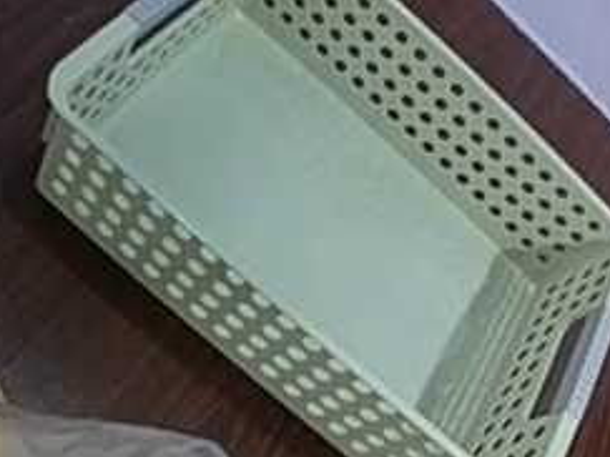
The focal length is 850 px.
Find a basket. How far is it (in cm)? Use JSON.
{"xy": [274, 146], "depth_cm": 48.1}
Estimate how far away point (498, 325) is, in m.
0.52
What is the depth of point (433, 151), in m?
0.52
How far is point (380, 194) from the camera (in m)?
0.51
